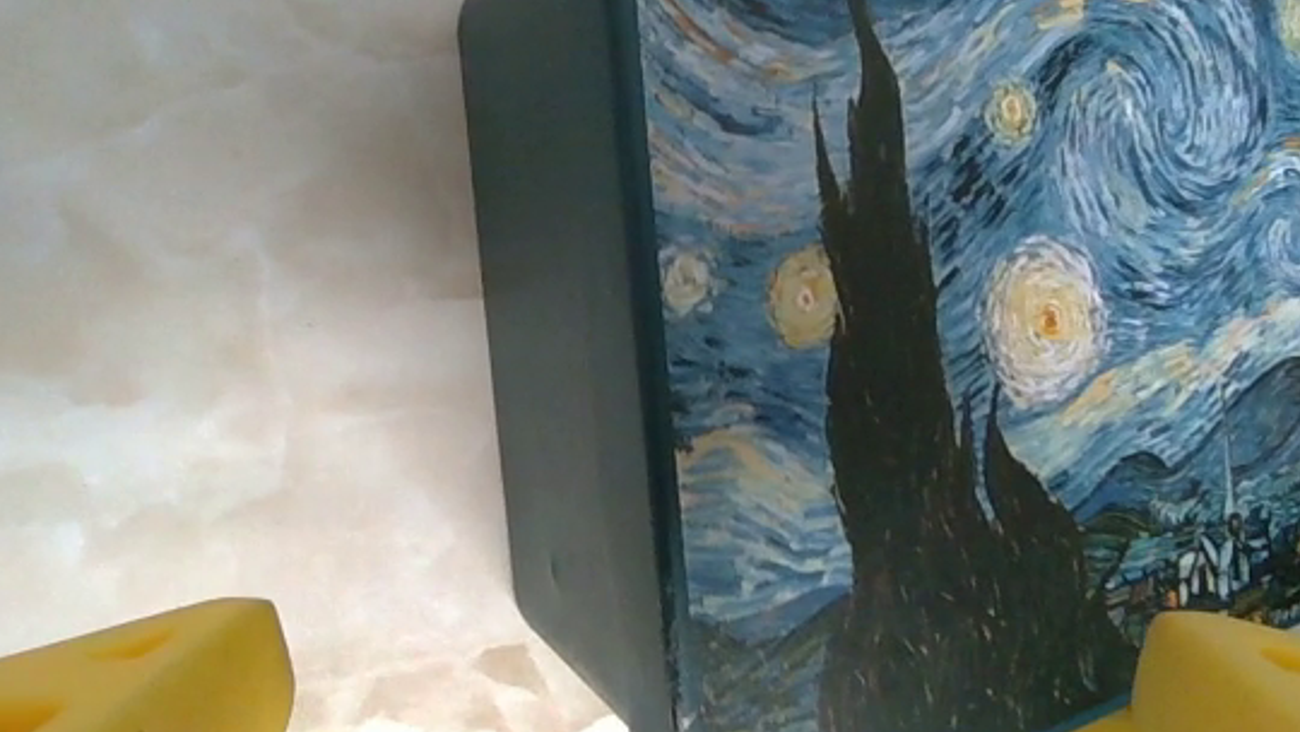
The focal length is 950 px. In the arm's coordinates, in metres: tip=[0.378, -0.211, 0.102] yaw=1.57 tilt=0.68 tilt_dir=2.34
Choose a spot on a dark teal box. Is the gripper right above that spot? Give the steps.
Dark teal box: pixel (966, 179)
Going straight down, the gripper lands at: (637, 606)
Gap right in the image ≈ 0.043 m
Gap up in the image ≈ 0.052 m
Image right, in the arm's axes = (cos(yaw), sin(yaw)) = (cos(1.57), sin(1.57)) = (0.001, 1.000)
Image up, in the arm's axes = (-sin(yaw), cos(yaw)) = (-1.000, 0.001)
Move = gap right * image right + gap up * image up = 0.043 * (0.001, 1.000) + 0.052 * (-1.000, 0.001) = (-0.052, 0.043) m
New position = tip + move = (0.378, -0.211) + (-0.052, 0.043) = (0.326, -0.168) m
Distance to move = sqrt((-0.052)^2 + 0.043^2) = 0.067 m
Lined up (within 0.02 m)? 0.067 >= 0.02, so no
